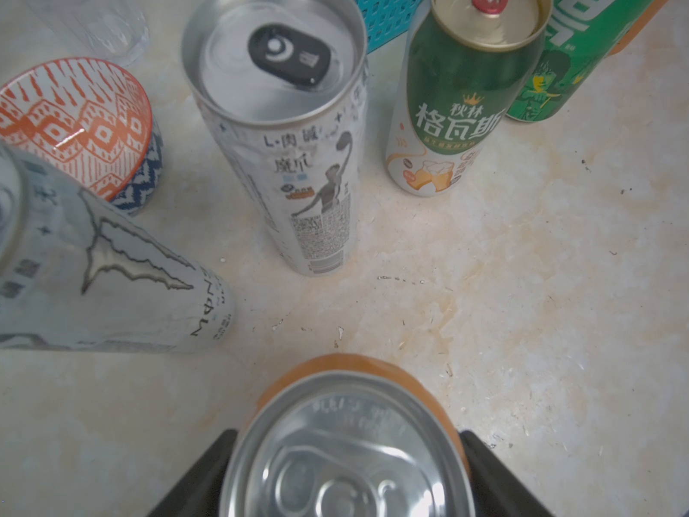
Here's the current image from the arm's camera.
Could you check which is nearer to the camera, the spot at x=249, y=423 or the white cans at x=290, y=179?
the spot at x=249, y=423
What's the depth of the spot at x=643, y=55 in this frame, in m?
0.274 m
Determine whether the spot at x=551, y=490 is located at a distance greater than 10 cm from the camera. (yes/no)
yes
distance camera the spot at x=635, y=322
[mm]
207 mm
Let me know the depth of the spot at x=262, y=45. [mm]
84 mm
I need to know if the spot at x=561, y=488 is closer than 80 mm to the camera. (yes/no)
no
